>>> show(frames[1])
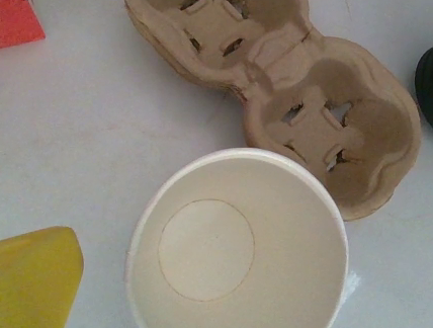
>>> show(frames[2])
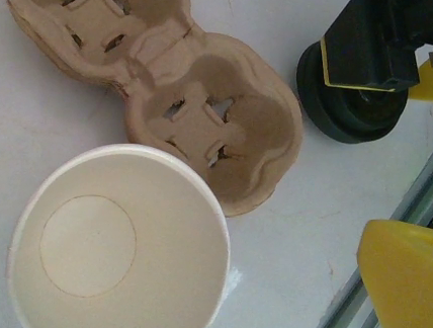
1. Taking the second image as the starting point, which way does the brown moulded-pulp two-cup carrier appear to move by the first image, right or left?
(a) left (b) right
b
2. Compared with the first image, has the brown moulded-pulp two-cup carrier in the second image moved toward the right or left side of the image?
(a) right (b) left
b
